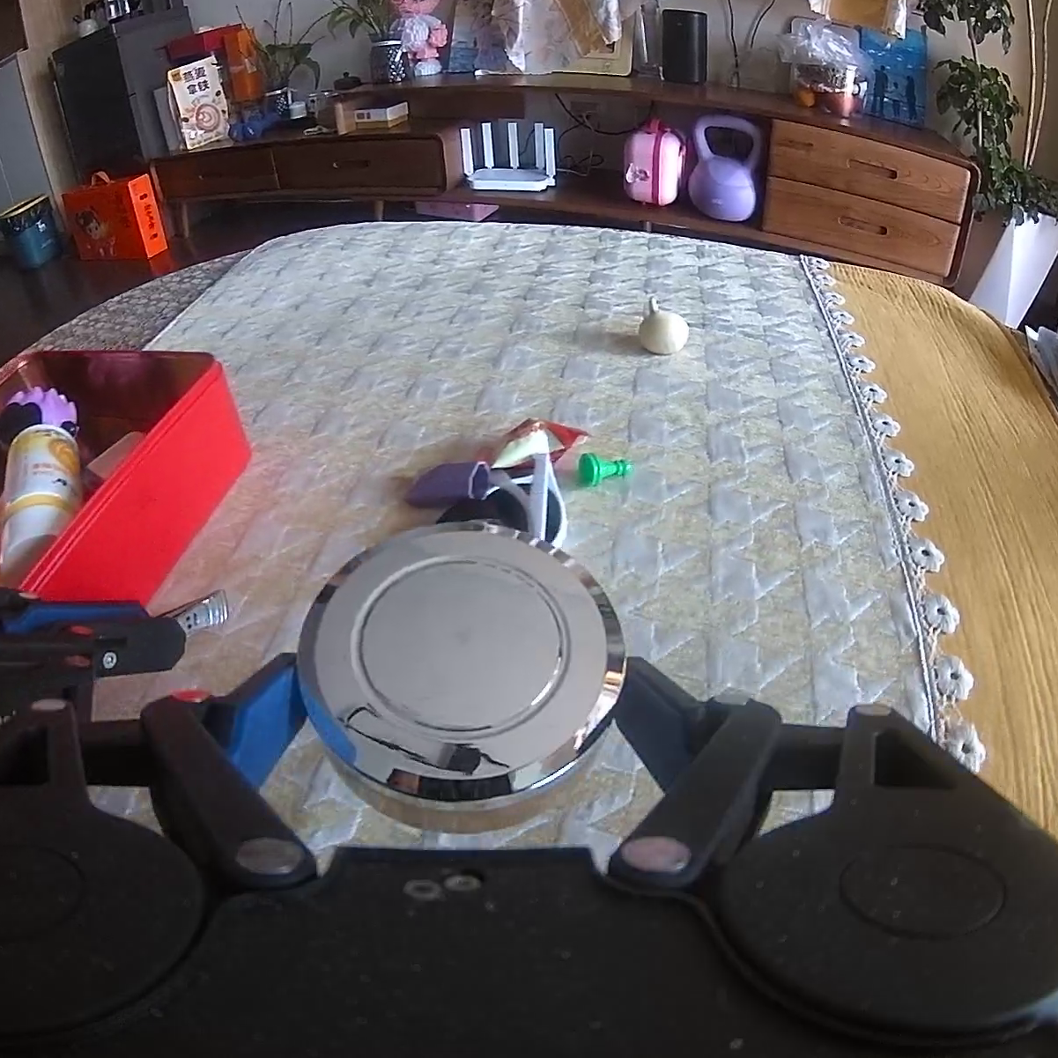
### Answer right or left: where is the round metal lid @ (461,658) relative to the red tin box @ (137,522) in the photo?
right

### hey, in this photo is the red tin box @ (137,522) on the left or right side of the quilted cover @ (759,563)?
left

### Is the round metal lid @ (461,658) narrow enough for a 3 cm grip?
No

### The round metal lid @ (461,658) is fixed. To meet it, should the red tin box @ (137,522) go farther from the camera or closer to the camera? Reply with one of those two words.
closer

